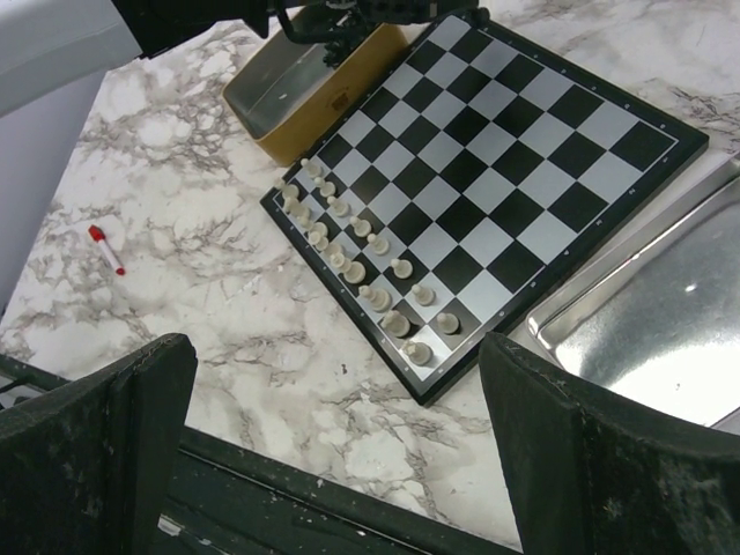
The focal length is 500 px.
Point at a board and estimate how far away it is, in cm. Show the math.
Location: (497, 156)
Edges: (339, 301), (585, 71)
Size in pixels = sqrt((585 - 339)^2 + (301 - 71)^2) = 337 px
Physical size: about 28.0 cm
Depth = focal length * physical size / size in pixels = 500 * 28.0 / 337 = 41.5 cm
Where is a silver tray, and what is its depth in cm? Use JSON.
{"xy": [697, 312], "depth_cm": 32.9}
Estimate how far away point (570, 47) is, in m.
0.44
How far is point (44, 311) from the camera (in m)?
0.69
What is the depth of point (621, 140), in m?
0.38
